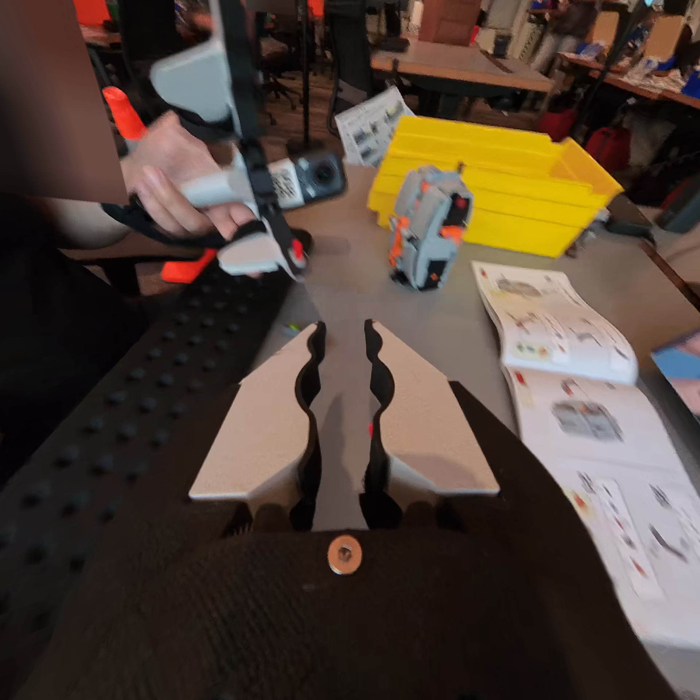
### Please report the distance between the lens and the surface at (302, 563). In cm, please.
Estimated at 4.9 centimeters.

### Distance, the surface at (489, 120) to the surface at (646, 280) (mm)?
~4987 millimeters

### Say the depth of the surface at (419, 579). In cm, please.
Roughly 4.7 centimeters.

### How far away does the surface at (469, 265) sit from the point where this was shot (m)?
It's 0.395 meters away.

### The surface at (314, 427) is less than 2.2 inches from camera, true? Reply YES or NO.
NO

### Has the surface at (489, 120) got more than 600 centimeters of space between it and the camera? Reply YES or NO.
NO

